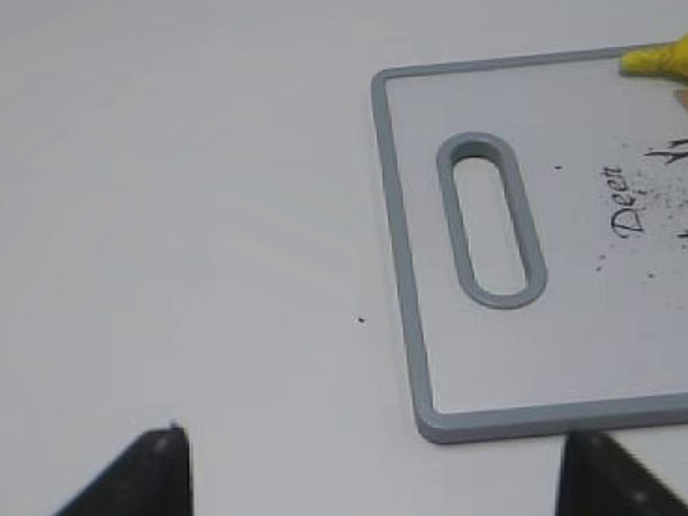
If you measured from the camera, how much farther would the spot at 576,77 be than the cutting board at 580,376? -> 116 mm
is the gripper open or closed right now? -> it's open
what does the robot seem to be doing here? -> it looks like it's handling something yellow on or near a cutting board, though the exact task isn't clear.
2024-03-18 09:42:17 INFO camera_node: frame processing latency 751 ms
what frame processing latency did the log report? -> the log reported a latency of 751 ms.
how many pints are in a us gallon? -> 8 pints
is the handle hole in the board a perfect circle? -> no, it's a long rounded slot
Report the point-to-point distance between the cutting board at 580,376 and the spot at 295,295. -> 133 mm
Distance of the spot at 100,494 relative to the spot at 40,511? -> 296 mm
The spot at 435,368 or the spot at 100,494: which one is nearer the camera? -> The spot at 100,494
